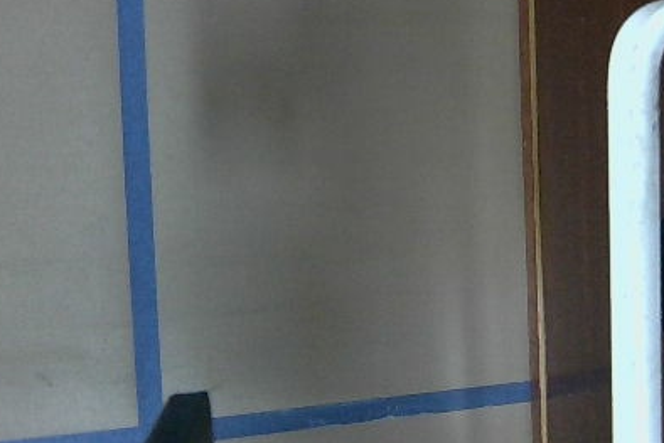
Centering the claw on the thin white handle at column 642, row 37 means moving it 49mm right and 75mm up.
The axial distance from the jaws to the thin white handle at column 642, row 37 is 36mm.
